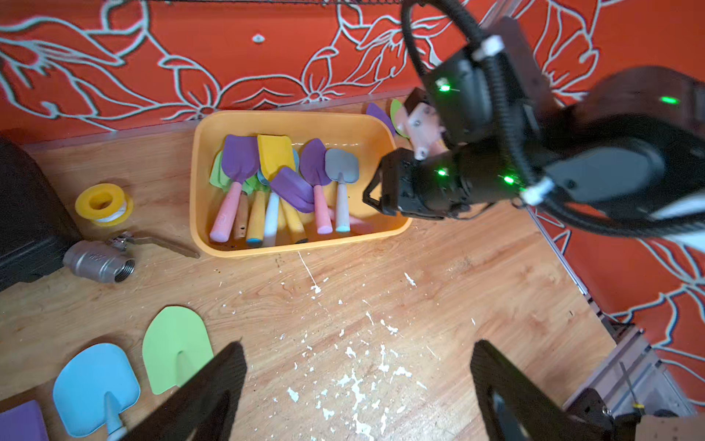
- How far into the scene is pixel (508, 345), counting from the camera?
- about 18.3in
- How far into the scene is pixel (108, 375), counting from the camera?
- about 12.1in
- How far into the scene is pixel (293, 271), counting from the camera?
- about 16.6in
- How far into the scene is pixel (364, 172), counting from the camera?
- about 21.1in
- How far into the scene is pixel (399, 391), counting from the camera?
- about 15.3in
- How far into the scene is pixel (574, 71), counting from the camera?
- about 21.2in
